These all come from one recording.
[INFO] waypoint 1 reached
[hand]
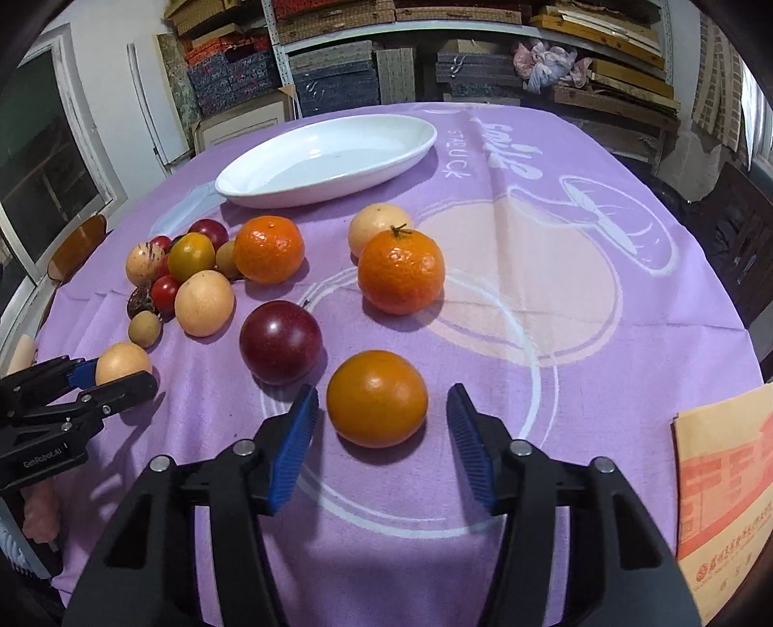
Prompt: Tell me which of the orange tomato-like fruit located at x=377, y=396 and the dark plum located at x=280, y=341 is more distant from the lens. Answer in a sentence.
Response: The farther one is the dark plum.

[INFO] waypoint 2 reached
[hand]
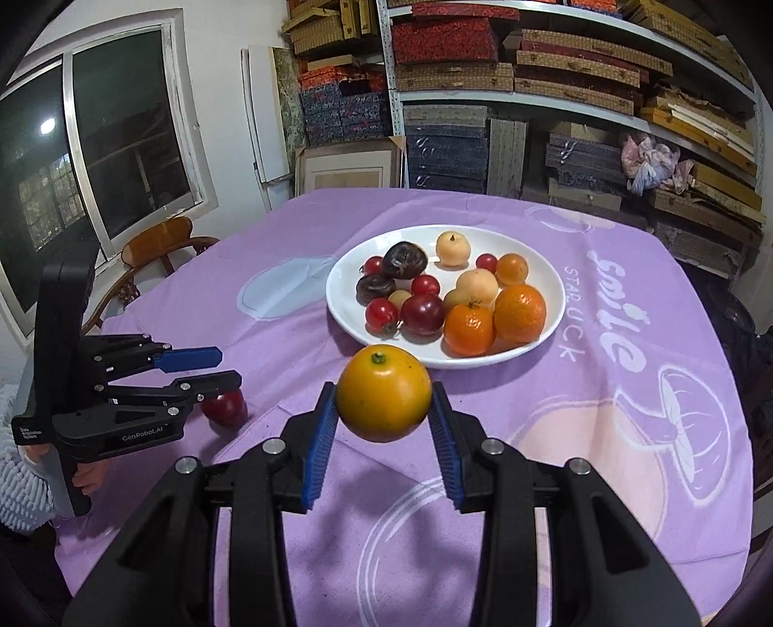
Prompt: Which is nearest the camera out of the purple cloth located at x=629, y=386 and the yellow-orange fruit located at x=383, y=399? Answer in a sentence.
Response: Pretty sure it's the yellow-orange fruit.

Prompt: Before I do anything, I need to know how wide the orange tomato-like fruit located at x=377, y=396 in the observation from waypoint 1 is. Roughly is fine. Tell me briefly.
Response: Approximately 0.04 m.

